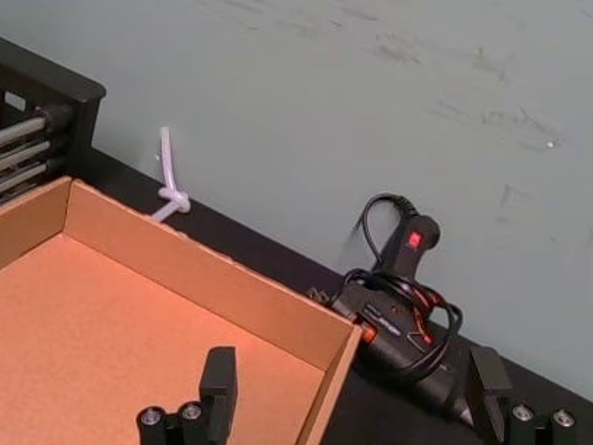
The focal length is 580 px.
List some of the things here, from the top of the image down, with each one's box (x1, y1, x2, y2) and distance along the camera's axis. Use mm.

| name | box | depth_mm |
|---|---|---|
| white zip tie | [152, 127, 191, 222] | 429 |
| black heat gun | [331, 194, 472, 425] | 346 |

